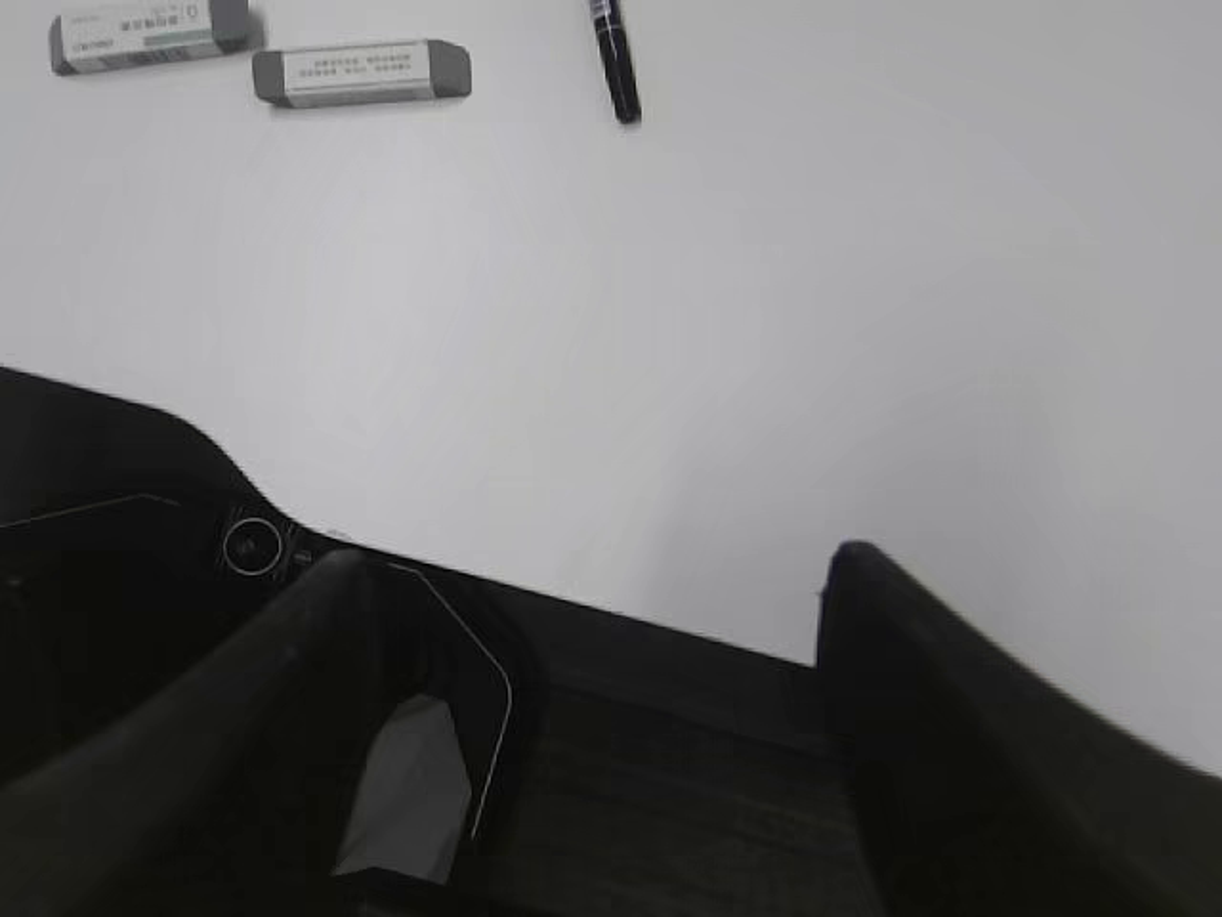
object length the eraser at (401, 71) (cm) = 7
